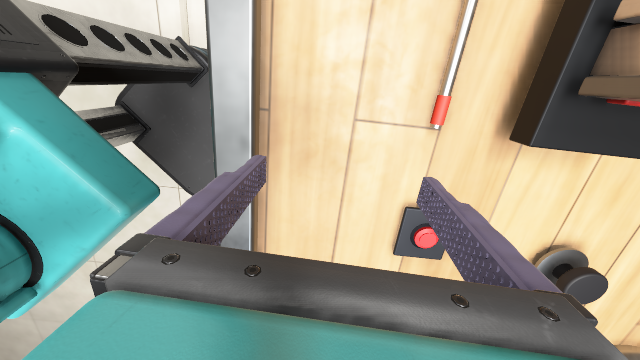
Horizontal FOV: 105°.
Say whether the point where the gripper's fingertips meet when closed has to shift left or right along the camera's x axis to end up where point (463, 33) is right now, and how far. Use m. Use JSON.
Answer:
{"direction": "right", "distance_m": 0.164}

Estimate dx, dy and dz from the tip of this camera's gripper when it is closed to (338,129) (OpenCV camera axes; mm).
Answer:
(10, -77, 171)

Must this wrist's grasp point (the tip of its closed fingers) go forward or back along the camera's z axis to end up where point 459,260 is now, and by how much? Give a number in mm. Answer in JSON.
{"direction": "back", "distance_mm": 74}

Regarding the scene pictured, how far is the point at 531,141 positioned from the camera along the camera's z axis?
1.025 feet

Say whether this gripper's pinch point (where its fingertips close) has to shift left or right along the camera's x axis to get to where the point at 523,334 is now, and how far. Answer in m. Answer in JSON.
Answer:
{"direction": "right", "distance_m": 0.032}

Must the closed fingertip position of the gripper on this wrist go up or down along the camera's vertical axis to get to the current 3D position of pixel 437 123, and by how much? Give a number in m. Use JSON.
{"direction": "up", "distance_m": 0.081}

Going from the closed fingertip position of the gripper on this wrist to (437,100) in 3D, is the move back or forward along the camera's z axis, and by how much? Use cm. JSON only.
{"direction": "forward", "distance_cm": 14.3}

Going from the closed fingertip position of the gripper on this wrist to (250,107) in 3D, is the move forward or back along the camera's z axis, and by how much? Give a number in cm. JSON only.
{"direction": "forward", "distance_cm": 12.8}

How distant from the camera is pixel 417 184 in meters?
0.41

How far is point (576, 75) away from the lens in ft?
0.93

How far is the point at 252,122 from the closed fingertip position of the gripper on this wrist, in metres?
0.19

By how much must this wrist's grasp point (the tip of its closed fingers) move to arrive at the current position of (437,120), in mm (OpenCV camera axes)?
(150, -85, 147)

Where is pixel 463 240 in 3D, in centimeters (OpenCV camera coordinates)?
(7.7, 3.2, 13.2)

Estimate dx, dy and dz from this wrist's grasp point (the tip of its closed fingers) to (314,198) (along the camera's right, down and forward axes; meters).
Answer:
(-0.028, 0.032, 0.216)

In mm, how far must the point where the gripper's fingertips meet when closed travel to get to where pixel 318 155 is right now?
192

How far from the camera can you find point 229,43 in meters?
0.31

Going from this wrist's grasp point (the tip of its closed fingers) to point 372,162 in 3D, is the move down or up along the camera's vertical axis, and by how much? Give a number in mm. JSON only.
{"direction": "up", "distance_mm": 27}

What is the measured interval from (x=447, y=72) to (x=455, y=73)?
0.033 feet

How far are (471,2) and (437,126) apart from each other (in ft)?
0.49
